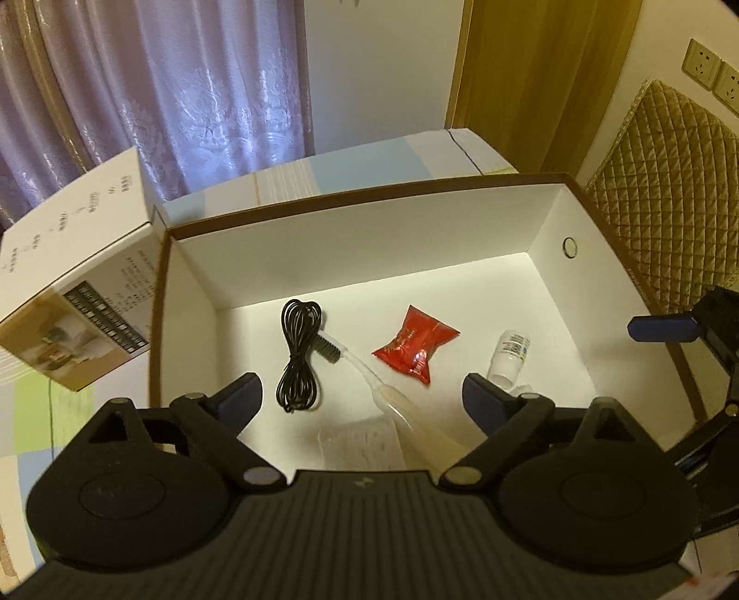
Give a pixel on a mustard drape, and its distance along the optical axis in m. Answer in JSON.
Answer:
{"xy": [531, 79], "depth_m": 0.461}

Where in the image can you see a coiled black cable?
[299,356]

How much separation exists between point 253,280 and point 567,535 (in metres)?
0.28

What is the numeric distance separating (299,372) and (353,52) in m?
0.77

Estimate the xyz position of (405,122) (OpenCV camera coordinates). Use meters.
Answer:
(0.083, -0.339, 0.616)

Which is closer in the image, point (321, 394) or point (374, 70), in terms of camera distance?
point (321, 394)

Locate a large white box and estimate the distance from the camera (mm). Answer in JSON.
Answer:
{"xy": [370, 231], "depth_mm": 269}

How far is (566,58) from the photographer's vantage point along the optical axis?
440 millimetres

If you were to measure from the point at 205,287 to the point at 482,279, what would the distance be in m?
0.26

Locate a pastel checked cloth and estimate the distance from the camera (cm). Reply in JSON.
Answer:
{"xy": [347, 171], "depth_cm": 42.8}

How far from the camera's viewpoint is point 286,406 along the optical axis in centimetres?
25.5

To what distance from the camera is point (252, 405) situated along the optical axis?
125 mm

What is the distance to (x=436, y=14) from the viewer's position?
15.15 inches

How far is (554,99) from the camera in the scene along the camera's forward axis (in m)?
0.52

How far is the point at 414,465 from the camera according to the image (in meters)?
0.24

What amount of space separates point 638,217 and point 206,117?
1361 mm

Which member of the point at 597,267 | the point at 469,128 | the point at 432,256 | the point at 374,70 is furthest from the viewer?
the point at 374,70

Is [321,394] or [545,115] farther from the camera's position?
[545,115]

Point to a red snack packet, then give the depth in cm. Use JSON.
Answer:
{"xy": [416, 344], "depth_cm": 27.5}

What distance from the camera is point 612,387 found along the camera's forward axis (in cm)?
24.5

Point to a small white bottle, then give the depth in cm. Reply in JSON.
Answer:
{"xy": [508, 353], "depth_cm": 26.7}

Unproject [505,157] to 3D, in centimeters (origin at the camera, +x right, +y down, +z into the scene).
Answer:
(28.2, -27.2, 60.7)

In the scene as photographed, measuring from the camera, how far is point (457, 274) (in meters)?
0.34
